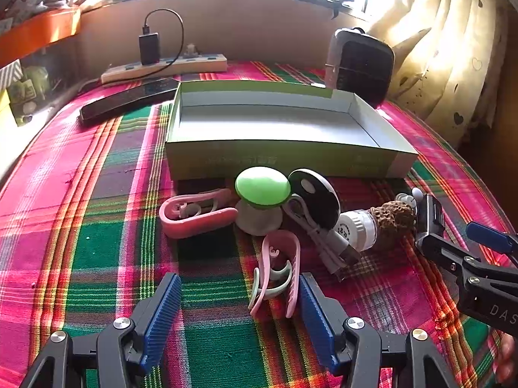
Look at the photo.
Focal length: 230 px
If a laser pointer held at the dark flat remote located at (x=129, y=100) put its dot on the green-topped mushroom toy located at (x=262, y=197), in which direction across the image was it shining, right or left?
Right.

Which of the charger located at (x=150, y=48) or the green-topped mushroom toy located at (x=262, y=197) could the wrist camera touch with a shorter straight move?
The green-topped mushroom toy.

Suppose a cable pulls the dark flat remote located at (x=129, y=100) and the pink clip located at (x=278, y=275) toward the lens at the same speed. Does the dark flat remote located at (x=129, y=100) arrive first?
No.

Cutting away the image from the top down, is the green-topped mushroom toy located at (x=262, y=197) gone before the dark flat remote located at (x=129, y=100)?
No.

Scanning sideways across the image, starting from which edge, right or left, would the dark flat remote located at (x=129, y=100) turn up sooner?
Left.

